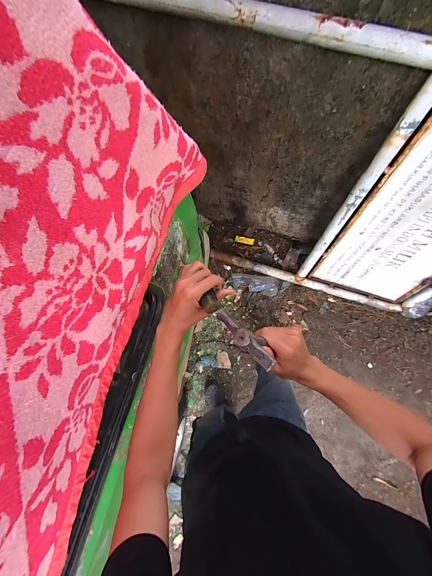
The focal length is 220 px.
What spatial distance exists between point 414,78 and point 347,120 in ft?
0.59

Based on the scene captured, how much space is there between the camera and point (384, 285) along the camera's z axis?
1.22m

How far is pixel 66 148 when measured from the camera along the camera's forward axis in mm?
202

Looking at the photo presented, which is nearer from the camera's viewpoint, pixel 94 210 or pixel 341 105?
pixel 94 210

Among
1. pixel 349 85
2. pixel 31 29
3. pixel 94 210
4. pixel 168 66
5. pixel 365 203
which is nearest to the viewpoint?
pixel 31 29

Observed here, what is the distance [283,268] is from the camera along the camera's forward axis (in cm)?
143.8

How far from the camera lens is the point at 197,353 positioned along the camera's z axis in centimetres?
133.3

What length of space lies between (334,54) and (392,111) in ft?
0.85

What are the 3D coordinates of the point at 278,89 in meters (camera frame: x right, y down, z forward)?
(0.214, -0.679, 0.763)

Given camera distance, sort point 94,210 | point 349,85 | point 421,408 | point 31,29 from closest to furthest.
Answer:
point 31,29, point 94,210, point 349,85, point 421,408

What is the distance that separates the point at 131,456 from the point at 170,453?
0.196 feet

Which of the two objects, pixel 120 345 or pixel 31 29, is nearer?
pixel 31 29

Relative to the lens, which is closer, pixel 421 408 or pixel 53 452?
pixel 53 452

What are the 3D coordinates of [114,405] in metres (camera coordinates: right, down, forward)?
(-0.186, 0.217, 0.410)

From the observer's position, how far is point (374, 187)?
851mm

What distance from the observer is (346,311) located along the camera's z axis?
1358 millimetres

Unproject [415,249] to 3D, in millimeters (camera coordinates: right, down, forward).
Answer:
(910, -174, 1016)

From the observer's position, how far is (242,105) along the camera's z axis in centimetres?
84.8

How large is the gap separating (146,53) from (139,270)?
0.91 metres

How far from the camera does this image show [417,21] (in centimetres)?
54.9

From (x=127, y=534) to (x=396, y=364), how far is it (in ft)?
5.00

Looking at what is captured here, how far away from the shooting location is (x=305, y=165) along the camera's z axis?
0.97m

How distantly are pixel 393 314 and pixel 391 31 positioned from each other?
4.074 feet
